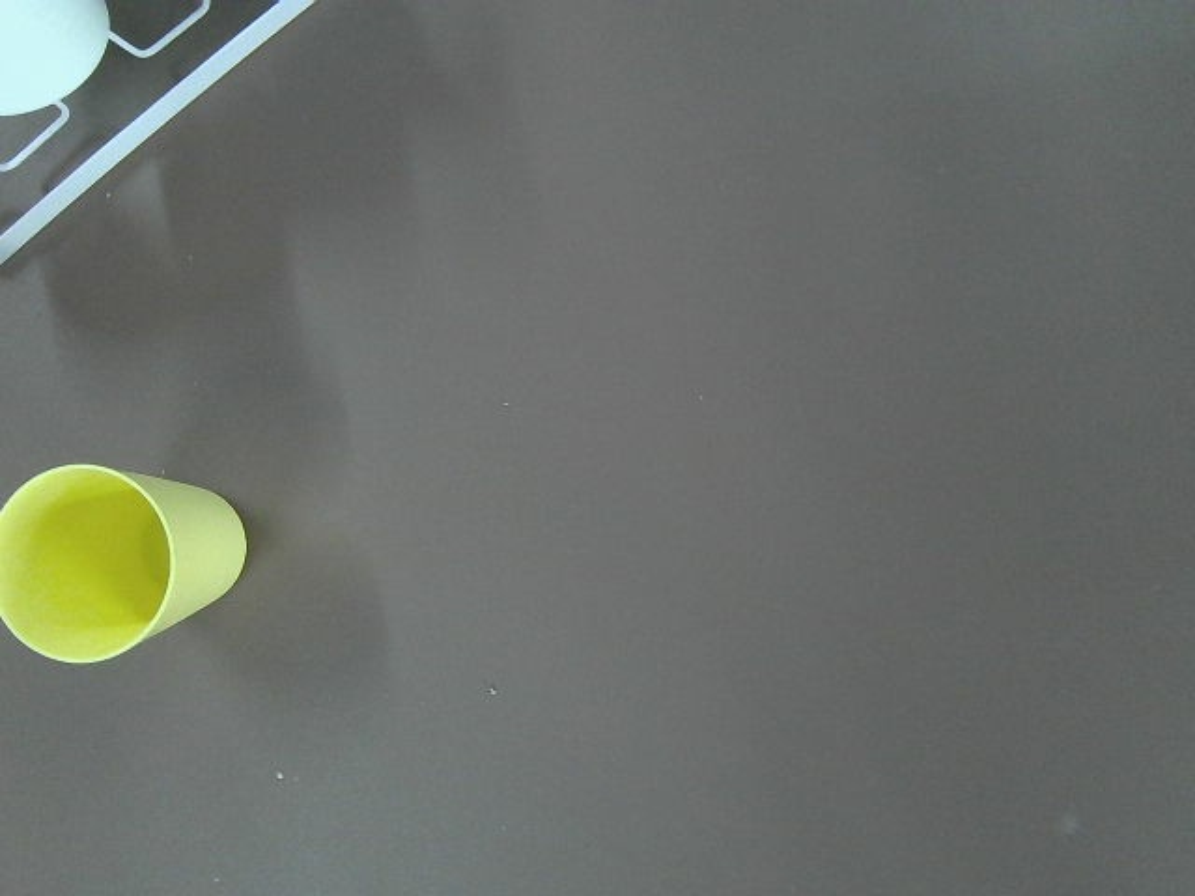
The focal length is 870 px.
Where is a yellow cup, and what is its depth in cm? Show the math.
Location: (94, 562)
Endpoints: (124, 473), (124, 652)
Size in pixels = 652 - 473 = 179 px
Real size ≈ 7.6 cm
Depth = focal length * real size / size in pixels = 870 * 7.6 / 179 = 36.9 cm
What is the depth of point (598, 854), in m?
0.398
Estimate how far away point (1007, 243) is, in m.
0.394
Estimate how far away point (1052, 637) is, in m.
0.388
